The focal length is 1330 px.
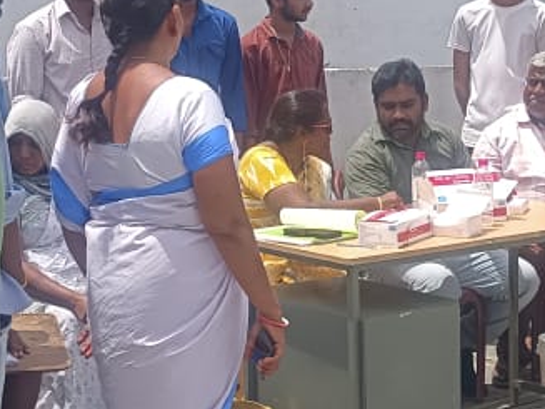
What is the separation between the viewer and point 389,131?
17.9 ft

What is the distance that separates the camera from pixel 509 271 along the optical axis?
5.28 meters

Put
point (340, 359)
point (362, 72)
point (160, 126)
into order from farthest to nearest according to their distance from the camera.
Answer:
1. point (362, 72)
2. point (340, 359)
3. point (160, 126)

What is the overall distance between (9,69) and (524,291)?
2297 millimetres

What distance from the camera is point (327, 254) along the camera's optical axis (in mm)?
4107

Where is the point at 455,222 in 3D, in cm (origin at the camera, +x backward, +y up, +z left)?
(-439, -6, -61)

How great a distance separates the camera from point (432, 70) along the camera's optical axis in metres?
8.33

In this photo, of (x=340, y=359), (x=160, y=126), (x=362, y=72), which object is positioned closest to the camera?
(x=160, y=126)

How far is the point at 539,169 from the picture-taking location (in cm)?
542

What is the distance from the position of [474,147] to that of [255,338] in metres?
2.77

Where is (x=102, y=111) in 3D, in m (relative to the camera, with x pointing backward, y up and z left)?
(-3.24, 0.23, 0.41)

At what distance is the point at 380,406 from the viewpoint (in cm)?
417

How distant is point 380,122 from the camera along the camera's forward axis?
18.0 ft

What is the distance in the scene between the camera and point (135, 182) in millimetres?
3191

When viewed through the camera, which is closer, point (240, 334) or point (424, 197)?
point (240, 334)

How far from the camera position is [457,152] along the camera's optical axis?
5.64m

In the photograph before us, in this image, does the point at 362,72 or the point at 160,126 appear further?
the point at 362,72

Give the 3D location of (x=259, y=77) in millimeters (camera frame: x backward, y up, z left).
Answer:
(-5904, 561, 56)

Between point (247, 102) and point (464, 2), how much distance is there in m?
3.00

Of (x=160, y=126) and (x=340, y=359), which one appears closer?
(x=160, y=126)

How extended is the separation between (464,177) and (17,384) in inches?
71.5

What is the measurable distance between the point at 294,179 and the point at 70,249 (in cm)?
88

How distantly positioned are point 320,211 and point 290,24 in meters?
1.68
